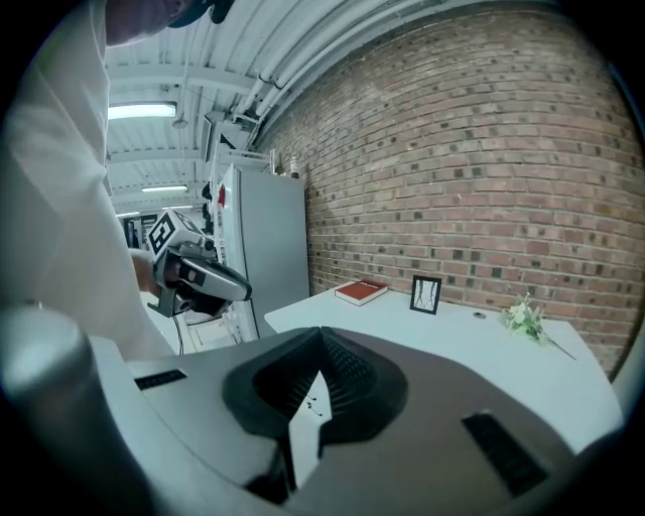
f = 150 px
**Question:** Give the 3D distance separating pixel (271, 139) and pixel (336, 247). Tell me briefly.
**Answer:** Pixel (271, 139) and pixel (336, 247) sit about 169.2 centimeters from each other.

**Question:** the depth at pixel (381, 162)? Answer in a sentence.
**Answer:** From the viewpoint of this photo, pixel (381, 162) is 73.2 centimeters away.

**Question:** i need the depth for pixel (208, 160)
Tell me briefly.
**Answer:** Pixel (208, 160) is at a depth of 222.8 centimeters.

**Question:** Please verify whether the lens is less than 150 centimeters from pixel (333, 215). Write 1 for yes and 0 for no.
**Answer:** 1

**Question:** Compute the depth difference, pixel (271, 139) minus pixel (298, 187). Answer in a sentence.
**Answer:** Taking pixel (298, 187) as the reference, pixel (271, 139) is farther away by 50.2 centimeters.

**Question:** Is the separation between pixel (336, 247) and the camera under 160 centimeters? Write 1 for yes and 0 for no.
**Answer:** 1

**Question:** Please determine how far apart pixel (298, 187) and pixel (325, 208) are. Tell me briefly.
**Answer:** The estimated distance from pixel (325, 208) to pixel (298, 187) is 26.1 centimeters.

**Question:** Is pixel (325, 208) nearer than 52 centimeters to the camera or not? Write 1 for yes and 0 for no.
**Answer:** 0

